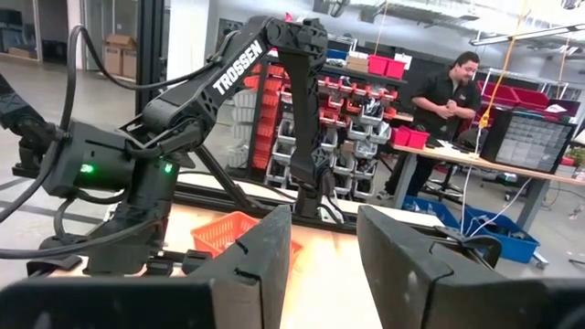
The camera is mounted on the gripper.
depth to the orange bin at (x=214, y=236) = 19.4 inches
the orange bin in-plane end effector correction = left by 5.7 inches, down by 8.9 inches
